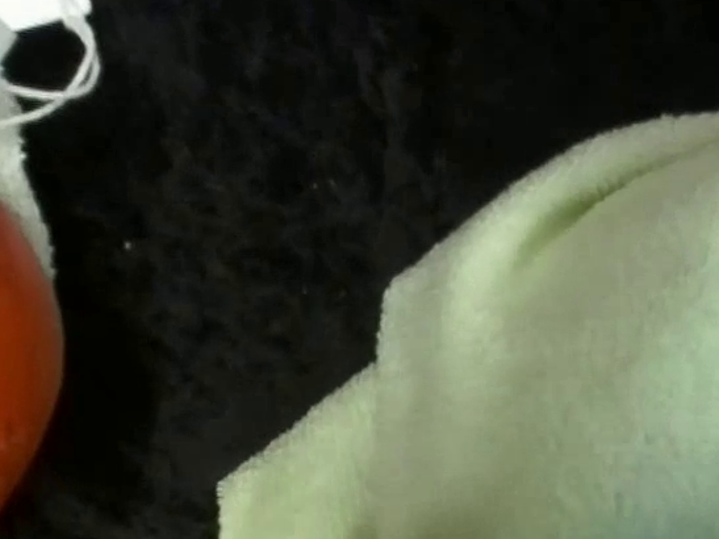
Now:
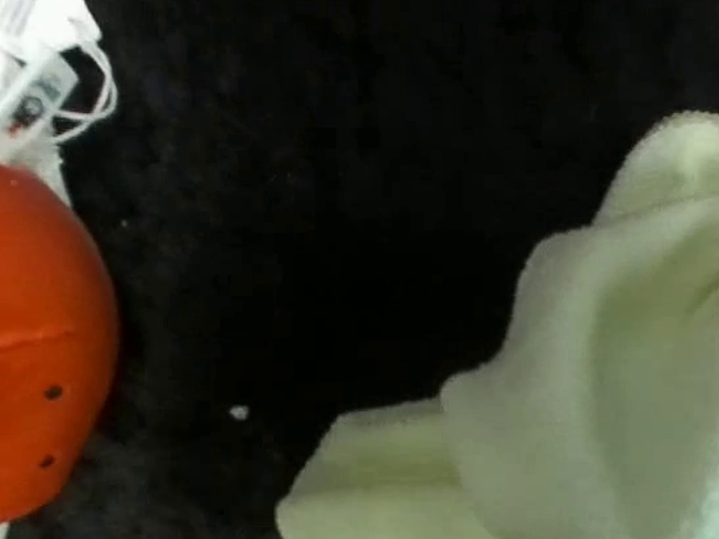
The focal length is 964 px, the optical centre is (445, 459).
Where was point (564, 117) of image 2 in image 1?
[703, 97]
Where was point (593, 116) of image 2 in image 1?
out of view
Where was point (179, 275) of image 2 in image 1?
[194, 311]
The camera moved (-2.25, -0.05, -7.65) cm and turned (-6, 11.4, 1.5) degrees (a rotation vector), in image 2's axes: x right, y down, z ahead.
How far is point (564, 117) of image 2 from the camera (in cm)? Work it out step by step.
Same point in image 1: (703, 97)
Lens distortion: small
With the camera's turn undone = (703, 97) rotated by (6, -11.4, -1.5) degrees = (501, -14)
Parallax in y = -14 - 117 = -131 px
Pixels from centre = -14 - 459 = -473 px
Depth = (focal length × move down - pixels from centre × move ahead) / parallax = (964 × (-0.05) - (-473) × (-7.65)) / (-131) = (-48.2 - 3618.45) / (-131) = -3666.65 / (-131) = 28.0 cm
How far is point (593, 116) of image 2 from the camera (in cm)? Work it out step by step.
Same point in image 1: out of view, so can't triangulate
Estimated depth ≈ 28.1 cm
